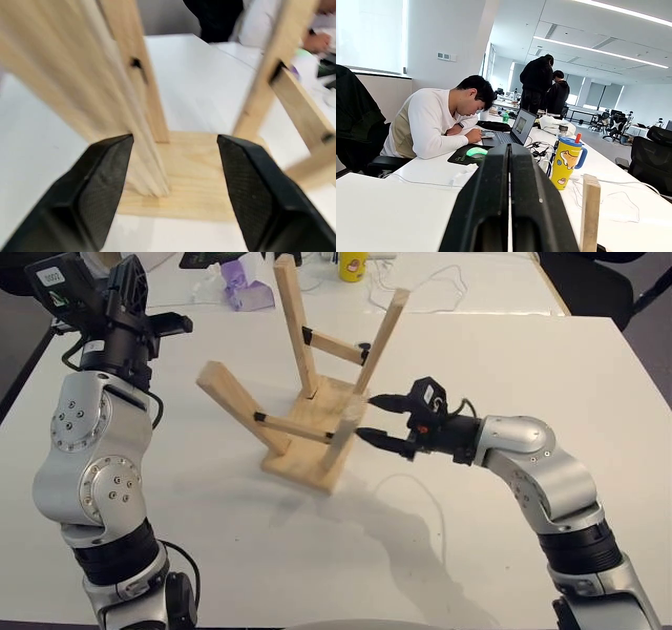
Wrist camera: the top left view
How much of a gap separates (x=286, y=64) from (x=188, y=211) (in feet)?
0.692

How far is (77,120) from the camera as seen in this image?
0.306 feet

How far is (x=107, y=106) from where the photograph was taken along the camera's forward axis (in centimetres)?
8.8

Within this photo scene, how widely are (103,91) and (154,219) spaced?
184 millimetres

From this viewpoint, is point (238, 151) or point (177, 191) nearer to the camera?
point (238, 151)

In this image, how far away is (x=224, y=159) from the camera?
9.3 centimetres

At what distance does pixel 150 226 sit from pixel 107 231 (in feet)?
0.499

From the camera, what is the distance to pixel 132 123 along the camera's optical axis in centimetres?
9.8

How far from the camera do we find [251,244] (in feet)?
0.211

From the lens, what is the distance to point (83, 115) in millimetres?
91

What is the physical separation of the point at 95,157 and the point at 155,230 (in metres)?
0.175

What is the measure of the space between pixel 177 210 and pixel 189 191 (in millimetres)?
33

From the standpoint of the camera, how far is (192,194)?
0.761ft

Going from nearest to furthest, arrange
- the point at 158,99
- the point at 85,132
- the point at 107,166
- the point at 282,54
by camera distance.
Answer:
1. the point at 107,166
2. the point at 85,132
3. the point at 282,54
4. the point at 158,99

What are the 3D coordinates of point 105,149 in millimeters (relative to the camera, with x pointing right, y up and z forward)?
(-28, -7, 69)

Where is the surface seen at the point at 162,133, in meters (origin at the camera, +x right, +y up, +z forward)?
(-0.015, -0.001, 0.278)

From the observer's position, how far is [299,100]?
0.147 metres

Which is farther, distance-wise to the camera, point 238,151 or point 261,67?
point 261,67

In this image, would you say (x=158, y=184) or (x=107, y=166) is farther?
(x=158, y=184)

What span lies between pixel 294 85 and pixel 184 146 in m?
0.182

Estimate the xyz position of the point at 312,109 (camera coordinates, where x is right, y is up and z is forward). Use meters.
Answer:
(0.120, 0.020, 0.135)

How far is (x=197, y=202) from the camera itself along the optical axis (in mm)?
225

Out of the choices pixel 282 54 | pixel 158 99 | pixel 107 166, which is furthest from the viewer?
pixel 158 99
